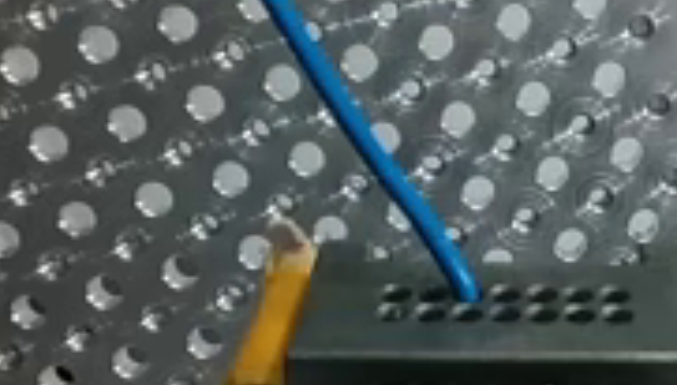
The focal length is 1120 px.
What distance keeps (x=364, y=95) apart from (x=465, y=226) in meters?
0.046

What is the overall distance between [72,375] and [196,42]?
98 mm

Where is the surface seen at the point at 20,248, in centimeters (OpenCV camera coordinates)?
(-8.3, 1.5, 31.5)

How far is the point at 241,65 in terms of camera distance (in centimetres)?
31.5

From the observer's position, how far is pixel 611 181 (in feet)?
1.025

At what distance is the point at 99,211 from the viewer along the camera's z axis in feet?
1.035

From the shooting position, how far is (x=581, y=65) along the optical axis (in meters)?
0.307

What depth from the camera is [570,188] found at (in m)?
0.314

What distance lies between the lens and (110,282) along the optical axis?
31.8 centimetres

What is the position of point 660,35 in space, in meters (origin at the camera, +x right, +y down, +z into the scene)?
(0.088, -0.044, 0.303)

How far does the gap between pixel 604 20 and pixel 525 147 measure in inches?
1.62

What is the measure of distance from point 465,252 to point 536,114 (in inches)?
1.76

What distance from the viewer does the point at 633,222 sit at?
0.315m

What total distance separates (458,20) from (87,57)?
98 mm

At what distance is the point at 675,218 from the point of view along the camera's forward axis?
313 millimetres

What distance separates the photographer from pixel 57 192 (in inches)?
12.37

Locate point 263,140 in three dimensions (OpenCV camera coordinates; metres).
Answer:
(-0.020, -0.014, 0.318)

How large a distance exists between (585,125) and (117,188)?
0.129 metres
